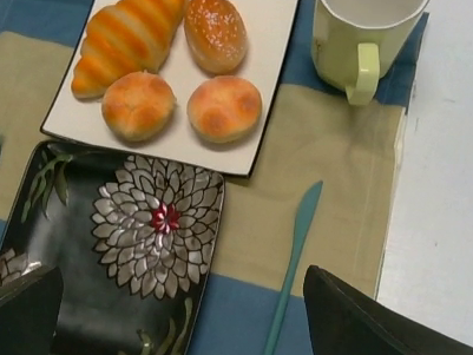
**If x were measured leftward from the right edge, which of the striped croissant and the image centre would have the higher x, the centre or the object?**
The object

**In a per-half count of items, which half's total, right or left, does the striped croissant add to?**
Left

